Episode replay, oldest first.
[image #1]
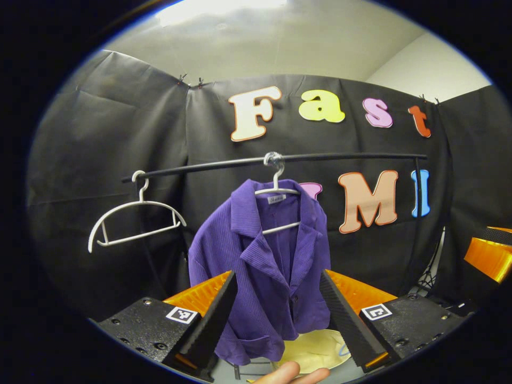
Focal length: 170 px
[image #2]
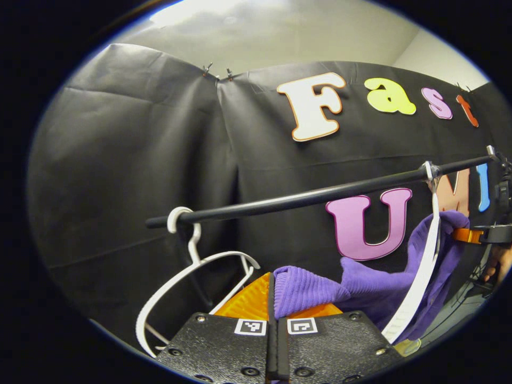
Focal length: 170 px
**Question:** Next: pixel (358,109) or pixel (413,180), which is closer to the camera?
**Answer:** pixel (413,180)

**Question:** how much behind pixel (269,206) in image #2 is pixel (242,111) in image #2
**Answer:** 44.6 centimetres

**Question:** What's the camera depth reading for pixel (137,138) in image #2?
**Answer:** 30.8 centimetres

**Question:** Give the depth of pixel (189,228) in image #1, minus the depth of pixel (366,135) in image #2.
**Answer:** 25.0 centimetres

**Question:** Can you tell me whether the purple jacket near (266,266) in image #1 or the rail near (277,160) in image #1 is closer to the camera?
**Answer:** the purple jacket

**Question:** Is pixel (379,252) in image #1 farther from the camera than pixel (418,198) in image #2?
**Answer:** yes

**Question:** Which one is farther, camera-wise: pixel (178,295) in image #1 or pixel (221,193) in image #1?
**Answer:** pixel (221,193) in image #1

